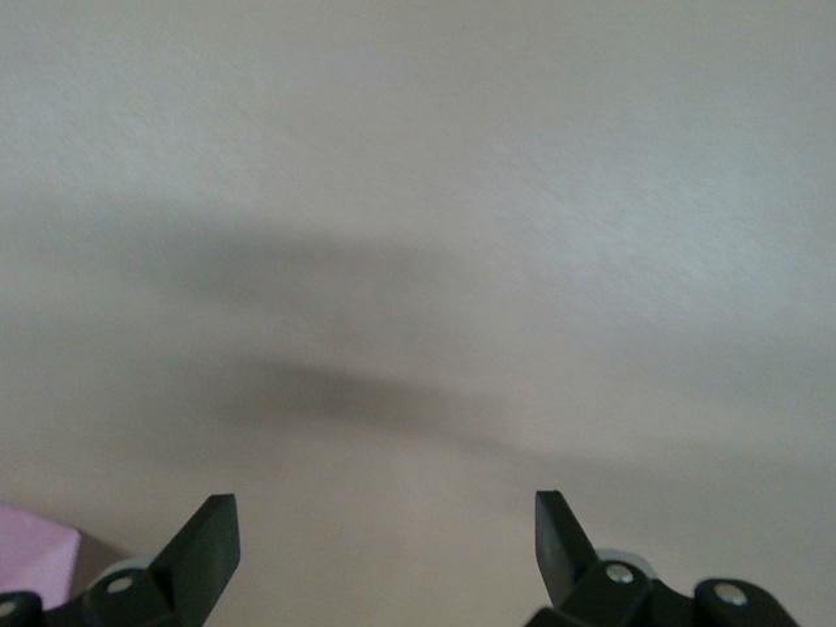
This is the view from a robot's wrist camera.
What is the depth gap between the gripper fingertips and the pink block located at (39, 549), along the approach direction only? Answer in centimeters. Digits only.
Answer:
11.3
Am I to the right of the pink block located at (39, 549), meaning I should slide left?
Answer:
Yes.
